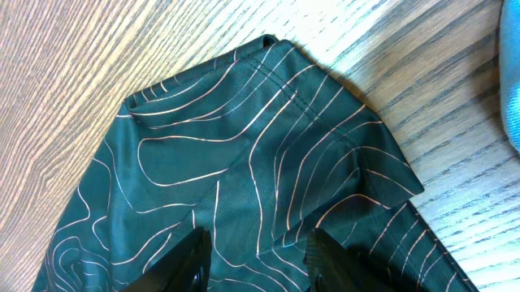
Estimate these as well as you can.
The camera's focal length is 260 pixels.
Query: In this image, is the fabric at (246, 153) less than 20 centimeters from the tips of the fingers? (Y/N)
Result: Y
